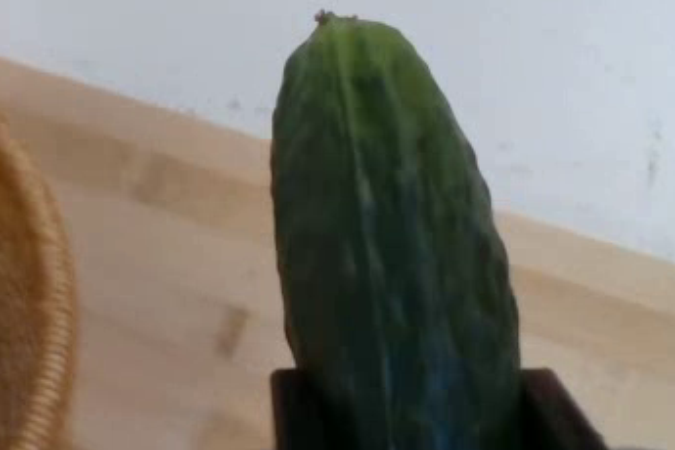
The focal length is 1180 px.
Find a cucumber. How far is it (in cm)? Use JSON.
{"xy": [390, 253], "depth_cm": 15.9}
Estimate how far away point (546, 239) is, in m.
0.426
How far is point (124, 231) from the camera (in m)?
0.449
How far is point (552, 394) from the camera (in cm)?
16.2
